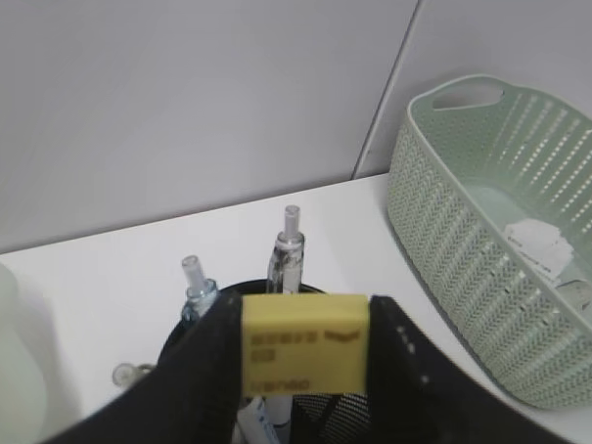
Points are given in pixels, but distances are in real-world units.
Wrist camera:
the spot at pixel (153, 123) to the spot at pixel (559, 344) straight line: 9.3 inches
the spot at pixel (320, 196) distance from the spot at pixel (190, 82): 5.8 inches
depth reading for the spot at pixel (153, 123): 10.5 inches
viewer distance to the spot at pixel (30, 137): 9.5 inches
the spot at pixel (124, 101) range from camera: 9.8 inches
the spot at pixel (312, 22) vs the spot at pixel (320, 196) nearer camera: The spot at pixel (312, 22)
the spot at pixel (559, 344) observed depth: 9.1 inches
